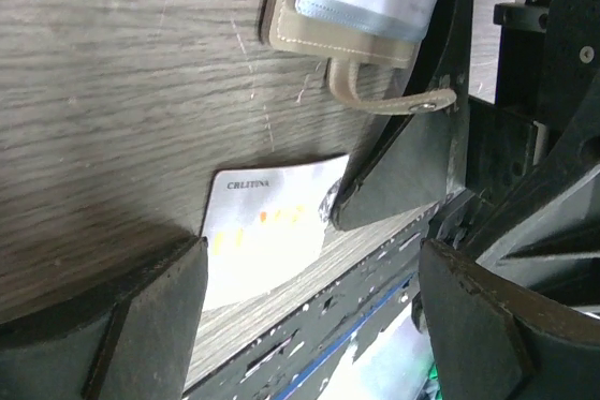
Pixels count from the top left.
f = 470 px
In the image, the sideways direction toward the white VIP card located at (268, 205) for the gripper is left.
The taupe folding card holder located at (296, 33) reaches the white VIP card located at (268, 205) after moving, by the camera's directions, 1 cm left, 5 cm down and 3 cm forward.
